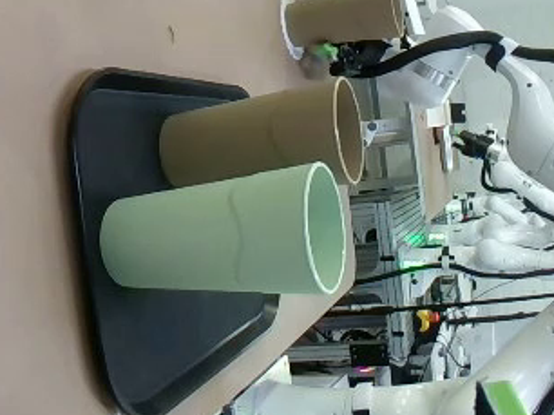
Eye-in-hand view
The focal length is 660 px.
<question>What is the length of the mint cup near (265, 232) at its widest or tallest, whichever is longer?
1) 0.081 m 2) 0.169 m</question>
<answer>2) 0.169 m</answer>
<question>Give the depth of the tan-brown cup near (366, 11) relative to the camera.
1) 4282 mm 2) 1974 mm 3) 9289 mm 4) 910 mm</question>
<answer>4) 910 mm</answer>
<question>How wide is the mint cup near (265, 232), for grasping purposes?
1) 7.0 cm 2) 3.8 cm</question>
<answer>1) 7.0 cm</answer>
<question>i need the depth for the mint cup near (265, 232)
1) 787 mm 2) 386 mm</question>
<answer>2) 386 mm</answer>
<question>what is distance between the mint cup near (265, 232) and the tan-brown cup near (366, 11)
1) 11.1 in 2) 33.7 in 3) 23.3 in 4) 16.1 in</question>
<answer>3) 23.3 in</answer>
